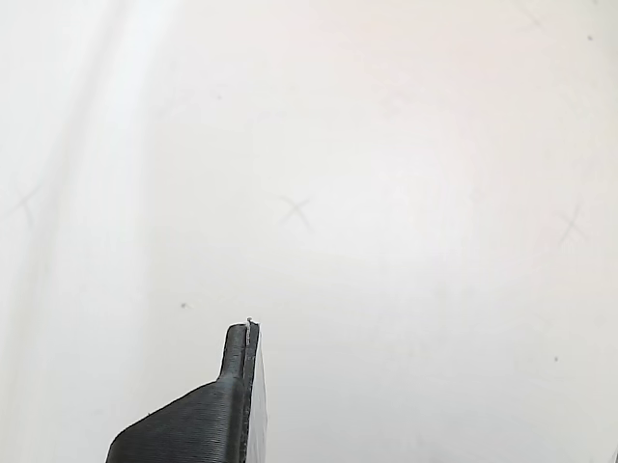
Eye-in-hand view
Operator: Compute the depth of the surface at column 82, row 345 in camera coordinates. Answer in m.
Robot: 0.215 metres
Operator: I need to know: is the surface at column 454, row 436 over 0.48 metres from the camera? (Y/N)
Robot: N
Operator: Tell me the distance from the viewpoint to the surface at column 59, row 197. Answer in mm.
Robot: 236 millimetres
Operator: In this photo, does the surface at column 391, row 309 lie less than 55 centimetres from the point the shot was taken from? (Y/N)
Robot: Y
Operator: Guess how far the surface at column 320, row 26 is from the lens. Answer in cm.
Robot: 27.9 centimetres
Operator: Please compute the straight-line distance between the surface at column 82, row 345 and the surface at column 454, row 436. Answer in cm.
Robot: 13.2 centimetres
